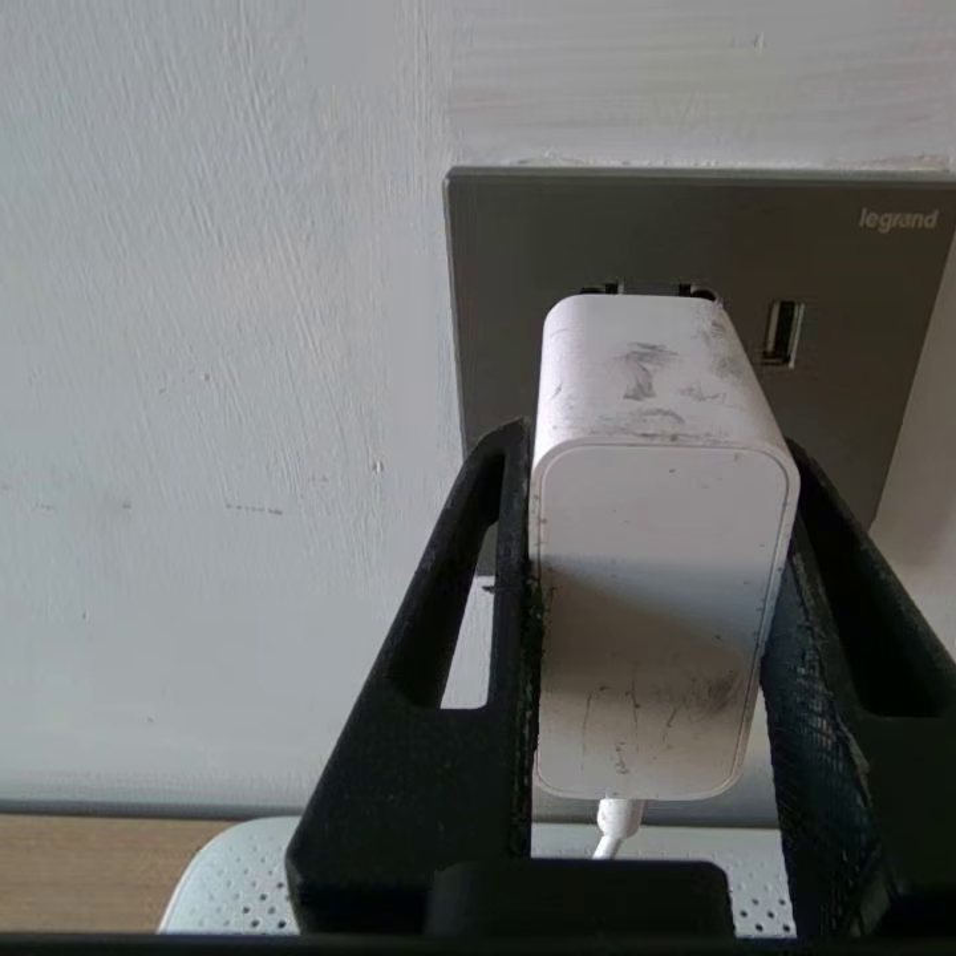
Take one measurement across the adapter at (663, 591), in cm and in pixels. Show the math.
Actual size ~ 6.9 cm
Edge pixels: (659, 799), (669, 295)
Apparent size = sqrt((669 - 659)**2 + (799 - 295)**2) = 504 px
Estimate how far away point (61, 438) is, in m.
0.186
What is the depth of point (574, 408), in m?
0.094
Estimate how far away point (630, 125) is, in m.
0.149
